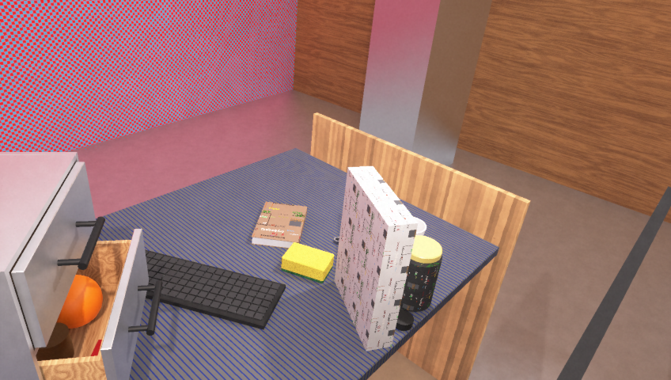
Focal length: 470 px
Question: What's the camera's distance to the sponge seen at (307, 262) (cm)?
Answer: 107.0

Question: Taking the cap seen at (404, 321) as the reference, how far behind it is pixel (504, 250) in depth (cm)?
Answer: 39.6

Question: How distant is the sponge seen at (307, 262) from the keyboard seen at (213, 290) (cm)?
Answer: 21.4

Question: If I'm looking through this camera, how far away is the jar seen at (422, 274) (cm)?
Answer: 96.0

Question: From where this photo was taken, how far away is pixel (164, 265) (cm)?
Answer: 104.9

